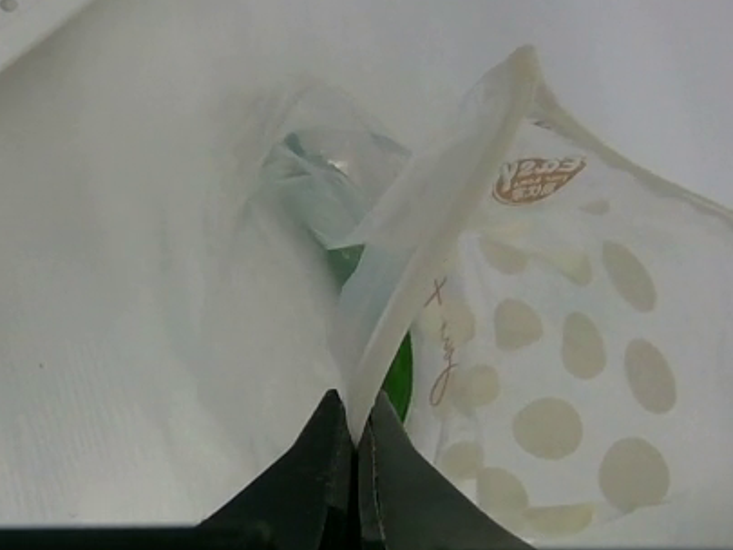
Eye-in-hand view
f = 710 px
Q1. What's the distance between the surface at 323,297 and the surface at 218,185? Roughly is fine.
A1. Roughly 8 cm in a straight line.

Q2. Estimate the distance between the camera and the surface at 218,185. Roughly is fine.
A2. Looks like 35 cm.

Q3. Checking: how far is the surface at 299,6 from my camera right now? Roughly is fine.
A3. I'd say 38 cm.

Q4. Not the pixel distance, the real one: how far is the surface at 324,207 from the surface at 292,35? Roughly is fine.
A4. I'd say 9 cm.

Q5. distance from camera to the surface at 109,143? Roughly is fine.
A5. About 33 cm from the camera.

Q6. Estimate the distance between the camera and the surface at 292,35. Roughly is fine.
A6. It's roughly 37 cm from the lens.

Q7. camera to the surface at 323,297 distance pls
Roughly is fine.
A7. 37 cm from the camera.

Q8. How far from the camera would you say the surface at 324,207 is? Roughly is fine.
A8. Close to 37 cm.

